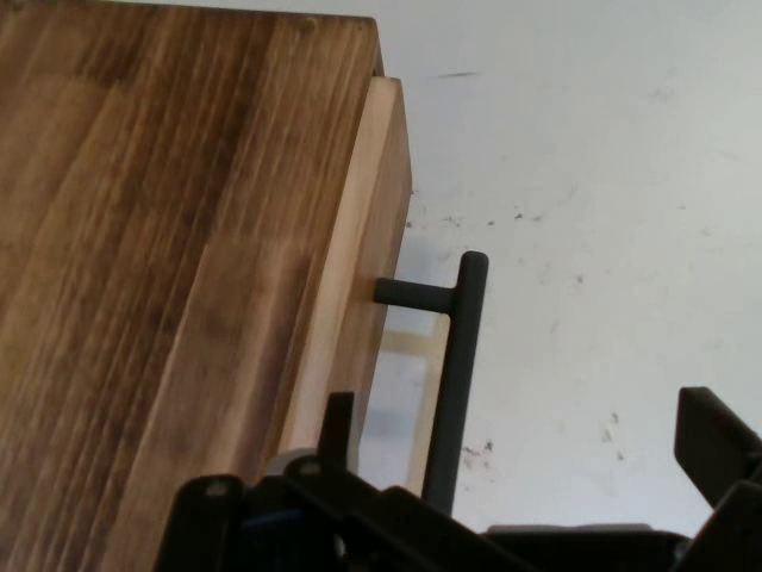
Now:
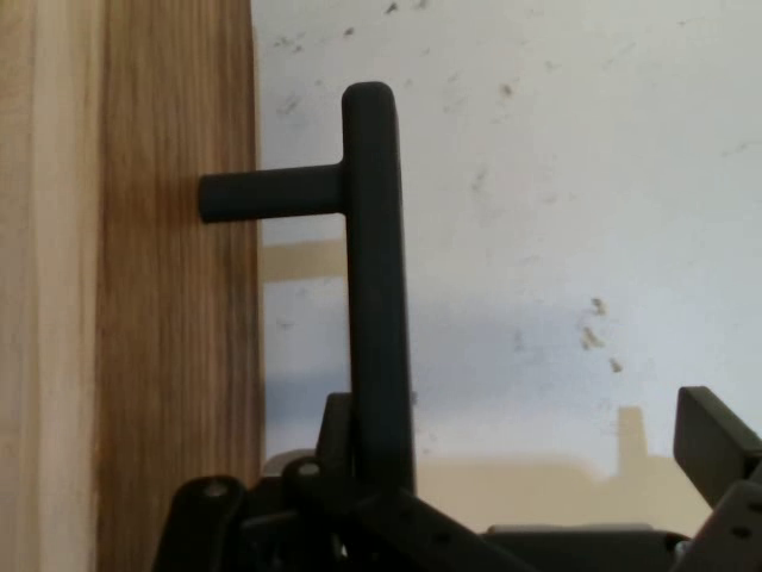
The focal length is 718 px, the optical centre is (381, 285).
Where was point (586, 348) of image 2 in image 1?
[603, 441]
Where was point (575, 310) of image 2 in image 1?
[600, 417]
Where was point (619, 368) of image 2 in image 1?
[622, 458]
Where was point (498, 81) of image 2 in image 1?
[575, 273]
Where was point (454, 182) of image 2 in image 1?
[538, 325]
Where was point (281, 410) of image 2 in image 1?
[403, 437]
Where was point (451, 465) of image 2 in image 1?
[506, 495]
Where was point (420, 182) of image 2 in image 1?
[518, 320]
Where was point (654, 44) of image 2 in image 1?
[674, 273]
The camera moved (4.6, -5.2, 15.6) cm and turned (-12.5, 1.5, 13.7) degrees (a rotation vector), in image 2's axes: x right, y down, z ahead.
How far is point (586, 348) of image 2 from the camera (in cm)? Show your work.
In image 1: (603, 441)
Lens distortion: small
With the camera's turn undone = (603, 441) rotated by (12.5, -1.5, -13.7) degrees = (591, 230)
Disparity in y = 230 − 348 = -118 px
Pixels from centre = 230 − 285 = -55 px
Depth = (focal length × move down − pixels from centre × move ahead) ÷ disparity = (718 × (-5.2) − (-55) × 15.6) ÷ (-118) = (-3733.6 − (-858)) ÷ (-118) = -2875.6 ÷ (-118) = 24.4 cm
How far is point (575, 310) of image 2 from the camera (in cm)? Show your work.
In image 1: (600, 417)
Lens distortion: small
With the camera's turn undone = (600, 417) rotated by (12.5, -1.5, -13.7) degrees = (584, 208)
Disparity in y = 208 − 310 = -102 px
Pixels from centre = 208 − 285 = -77 px
Depth = (focal length × move down − pixels from centre × move ahead) ÷ disparity = (718 × (-5.2) − (-77) × 15.6) ÷ (-102) = (-3733.6 − (-1201.2)) ÷ (-102) = -2532.4 ÷ (-102) = 24.8 cm
